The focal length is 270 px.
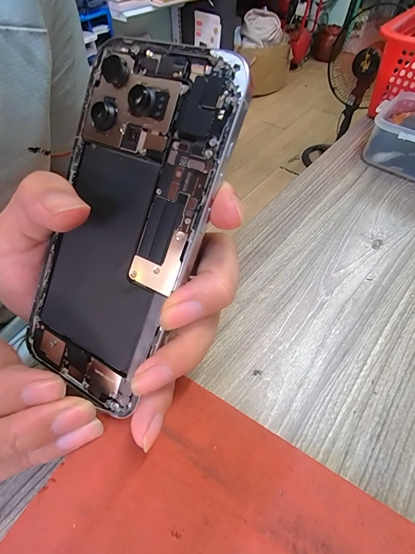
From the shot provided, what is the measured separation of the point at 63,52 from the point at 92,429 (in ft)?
0.92

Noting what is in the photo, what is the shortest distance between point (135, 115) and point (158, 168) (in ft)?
0.09

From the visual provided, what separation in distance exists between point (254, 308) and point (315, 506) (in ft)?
0.40

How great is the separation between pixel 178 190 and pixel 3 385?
10.6cm

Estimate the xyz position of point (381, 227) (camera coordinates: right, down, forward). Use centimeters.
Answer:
(16.6, -4.8, 25.7)

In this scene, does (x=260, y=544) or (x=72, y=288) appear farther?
(x=72, y=288)

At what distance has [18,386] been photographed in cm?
11.3

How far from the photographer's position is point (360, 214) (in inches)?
10.56

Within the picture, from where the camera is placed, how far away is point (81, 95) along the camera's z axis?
0.25 metres

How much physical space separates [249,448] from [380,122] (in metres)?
0.32

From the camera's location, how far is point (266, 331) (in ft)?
0.66

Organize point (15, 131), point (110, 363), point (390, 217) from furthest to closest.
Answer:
point (390, 217)
point (15, 131)
point (110, 363)

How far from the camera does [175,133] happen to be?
11.3cm

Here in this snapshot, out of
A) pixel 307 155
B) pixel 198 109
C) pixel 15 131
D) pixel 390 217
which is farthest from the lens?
pixel 307 155

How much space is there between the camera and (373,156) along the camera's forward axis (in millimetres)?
305

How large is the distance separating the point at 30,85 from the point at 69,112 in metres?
0.07

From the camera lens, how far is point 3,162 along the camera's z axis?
0.637ft

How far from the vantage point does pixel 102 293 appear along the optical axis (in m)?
0.13

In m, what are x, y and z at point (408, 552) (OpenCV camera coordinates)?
(0.077, 0.105, 0.106)

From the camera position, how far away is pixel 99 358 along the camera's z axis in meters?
0.13

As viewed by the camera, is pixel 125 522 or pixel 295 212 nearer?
pixel 125 522

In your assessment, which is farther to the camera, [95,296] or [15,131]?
[15,131]

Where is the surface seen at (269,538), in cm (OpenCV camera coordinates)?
(2.4, 10.3, 10.9)
